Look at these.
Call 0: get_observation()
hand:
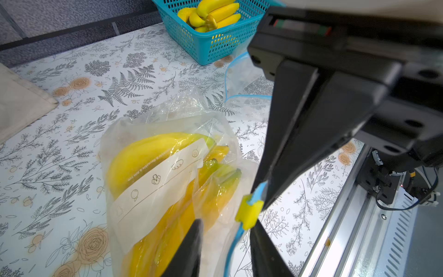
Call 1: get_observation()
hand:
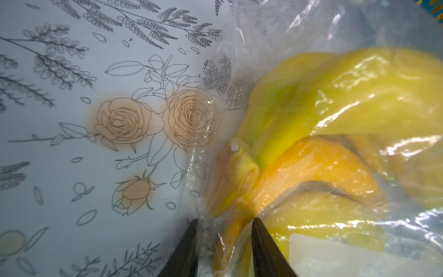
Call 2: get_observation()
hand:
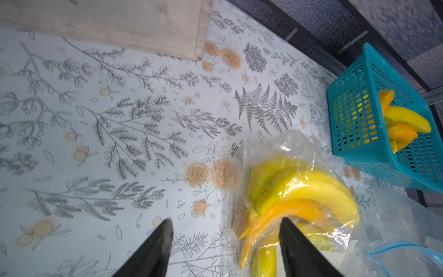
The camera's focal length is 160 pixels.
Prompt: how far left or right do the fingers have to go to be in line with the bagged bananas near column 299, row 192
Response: Right 3.2 in.

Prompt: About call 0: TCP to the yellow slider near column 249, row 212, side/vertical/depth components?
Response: Right 0.5 in; up 0.6 in; back 0.1 in.

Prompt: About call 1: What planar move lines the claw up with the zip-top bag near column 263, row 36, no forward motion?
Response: Right 1.5 in; up 4.0 in.

